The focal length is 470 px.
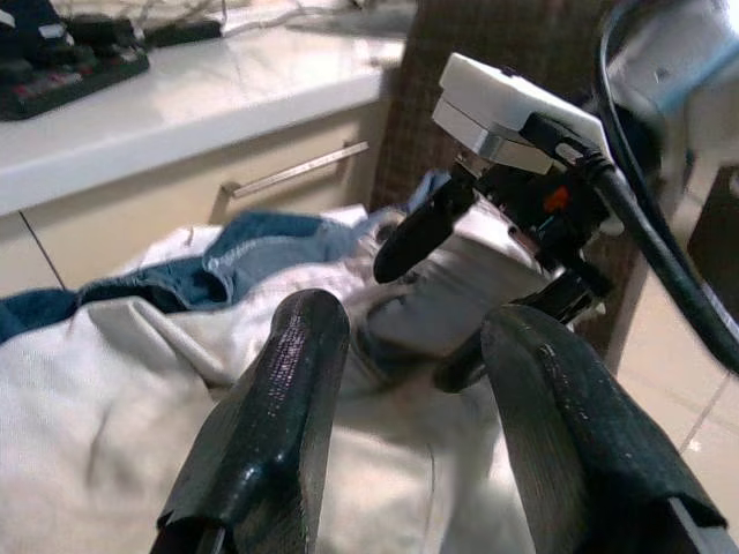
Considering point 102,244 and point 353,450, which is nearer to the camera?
point 353,450

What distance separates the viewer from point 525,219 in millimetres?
195

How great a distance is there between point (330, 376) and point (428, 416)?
16.3 centimetres

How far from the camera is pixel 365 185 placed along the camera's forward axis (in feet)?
2.03

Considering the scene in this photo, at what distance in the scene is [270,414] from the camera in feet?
0.20

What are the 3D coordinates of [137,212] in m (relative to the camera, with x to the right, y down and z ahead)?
(-0.219, -0.059, 0.437)

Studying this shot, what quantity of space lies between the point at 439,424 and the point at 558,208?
0.11 metres

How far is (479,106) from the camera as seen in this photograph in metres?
0.17

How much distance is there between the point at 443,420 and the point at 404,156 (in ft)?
1.50

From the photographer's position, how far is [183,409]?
0.21 m

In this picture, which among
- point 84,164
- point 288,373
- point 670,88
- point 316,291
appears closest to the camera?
point 288,373

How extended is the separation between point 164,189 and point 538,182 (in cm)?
37.0

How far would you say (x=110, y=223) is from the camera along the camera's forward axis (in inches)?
16.71

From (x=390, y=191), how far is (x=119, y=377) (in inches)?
18.95

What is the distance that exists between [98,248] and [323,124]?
0.27m

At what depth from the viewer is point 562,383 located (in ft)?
0.22

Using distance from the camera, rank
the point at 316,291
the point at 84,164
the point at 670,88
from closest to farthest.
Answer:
1. the point at 316,291
2. the point at 670,88
3. the point at 84,164

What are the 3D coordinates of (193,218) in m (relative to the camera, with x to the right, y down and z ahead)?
(-0.183, -0.059, 0.479)

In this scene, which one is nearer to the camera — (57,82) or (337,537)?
(337,537)

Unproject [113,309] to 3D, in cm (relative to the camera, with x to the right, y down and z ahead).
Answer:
(-13.0, 1.7, 23.4)

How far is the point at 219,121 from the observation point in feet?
1.46

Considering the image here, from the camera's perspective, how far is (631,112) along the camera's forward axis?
172 mm

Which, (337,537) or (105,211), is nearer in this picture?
(337,537)
